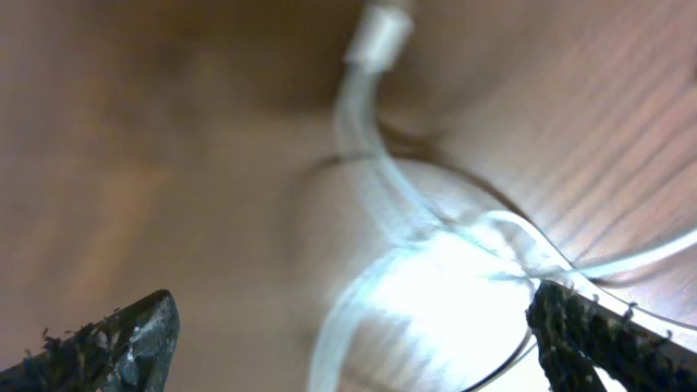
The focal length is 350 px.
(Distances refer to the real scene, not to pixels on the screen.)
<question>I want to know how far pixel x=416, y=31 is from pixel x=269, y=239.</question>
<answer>approximately 3.6 inches</answer>
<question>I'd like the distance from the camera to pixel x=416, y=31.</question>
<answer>approximately 4.4 inches</answer>
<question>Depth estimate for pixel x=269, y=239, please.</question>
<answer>approximately 5.5 inches</answer>
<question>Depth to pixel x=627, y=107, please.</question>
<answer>approximately 4.6 inches</answer>
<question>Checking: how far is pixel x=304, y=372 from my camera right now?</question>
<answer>approximately 6.4 inches</answer>
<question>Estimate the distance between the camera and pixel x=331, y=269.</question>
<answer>approximately 5.6 inches</answer>
